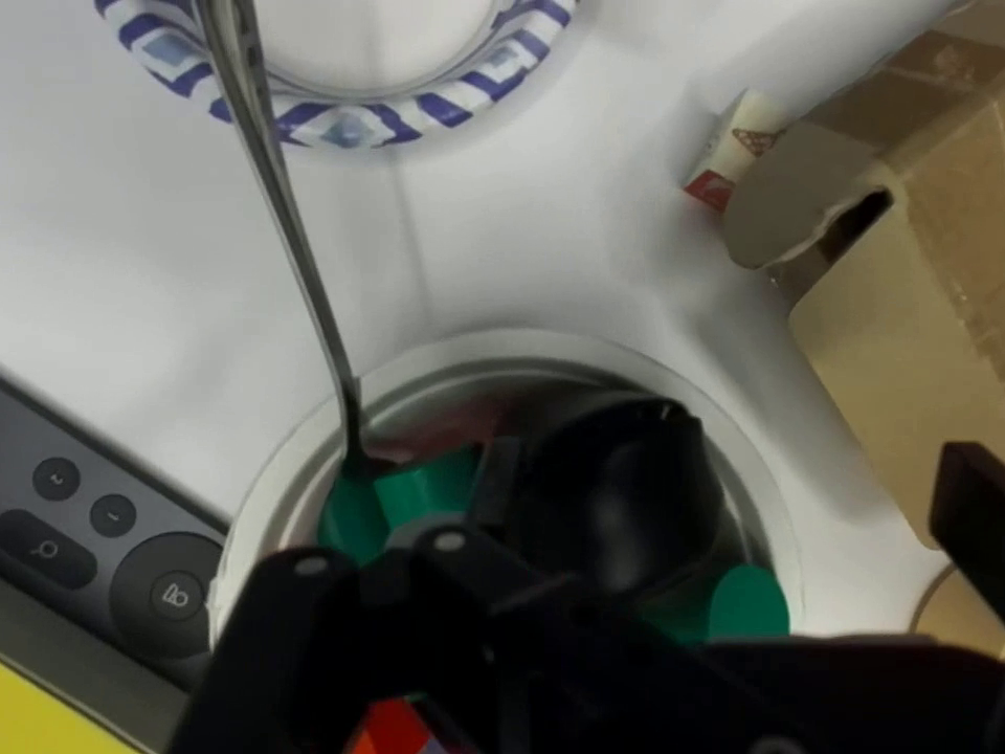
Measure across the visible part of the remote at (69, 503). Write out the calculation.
Physical size ≈ 4.8 cm
Endpoints: (19, 586), (104, 447)
Apparent size = √((104 − 19)² + (586 − 447)²) = 163 px
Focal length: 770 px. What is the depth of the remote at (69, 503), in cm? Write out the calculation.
Depth = focal length × physical size ÷ apparent size = 770 × 4.8 ÷ 163 = 22.7 cm
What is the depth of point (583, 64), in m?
0.265
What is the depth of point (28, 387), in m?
0.242
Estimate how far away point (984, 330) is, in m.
0.211
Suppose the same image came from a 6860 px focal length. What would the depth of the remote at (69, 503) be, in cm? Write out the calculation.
Depth = focal length × physical size ÷ apparent size = 6860 × 4.8 ÷ 163 = 202.0 cm
